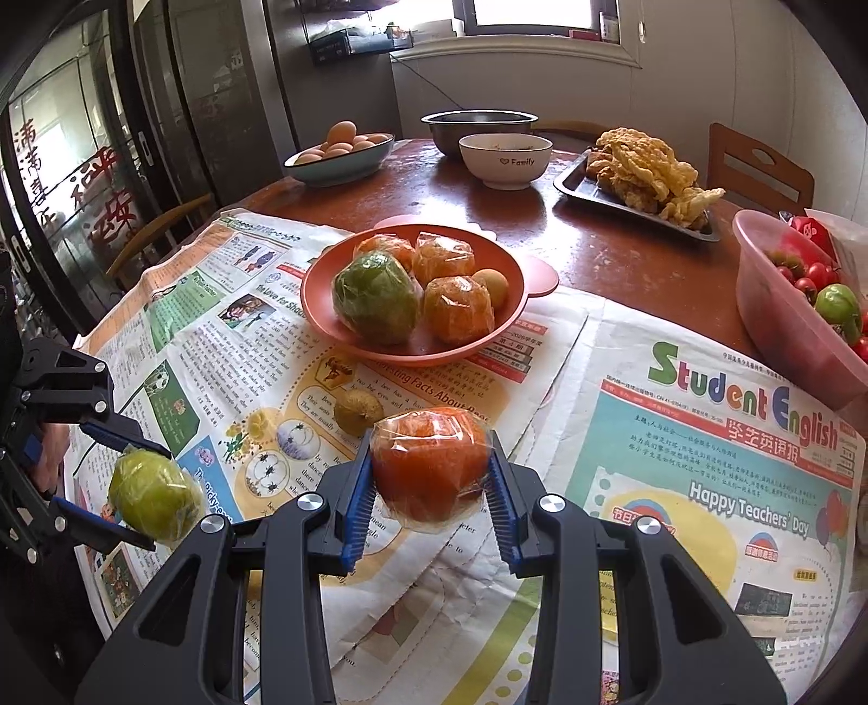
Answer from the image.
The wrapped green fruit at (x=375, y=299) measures 5.0 centimetres across.
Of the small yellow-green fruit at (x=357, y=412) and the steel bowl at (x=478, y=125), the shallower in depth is the small yellow-green fruit.
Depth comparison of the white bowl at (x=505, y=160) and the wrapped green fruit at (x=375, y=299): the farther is the white bowl.
